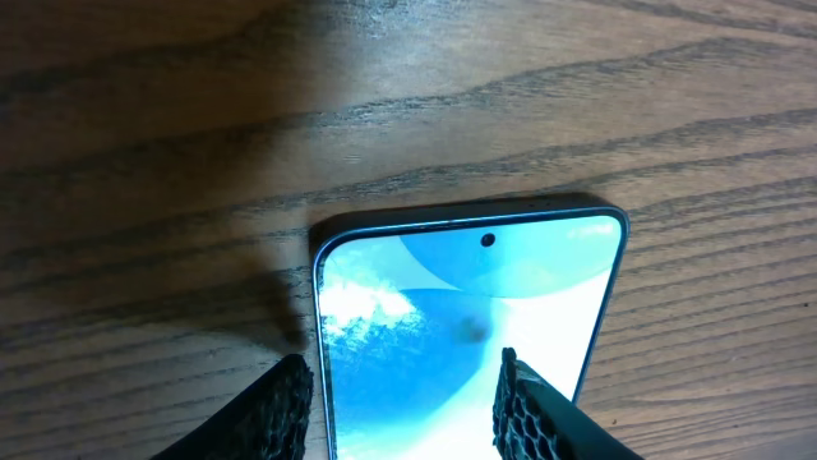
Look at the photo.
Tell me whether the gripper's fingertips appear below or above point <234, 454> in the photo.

The gripper's fingertips appear above point <234, 454> in the photo.

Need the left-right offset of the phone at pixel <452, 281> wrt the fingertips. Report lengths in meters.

About 0.011 m right.

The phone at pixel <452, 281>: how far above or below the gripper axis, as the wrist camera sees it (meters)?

Move 0.019 m up.

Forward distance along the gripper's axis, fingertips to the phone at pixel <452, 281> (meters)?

0.011 m.

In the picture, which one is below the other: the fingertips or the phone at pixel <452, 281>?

The fingertips appear below the phone at pixel <452, 281> in the picture.

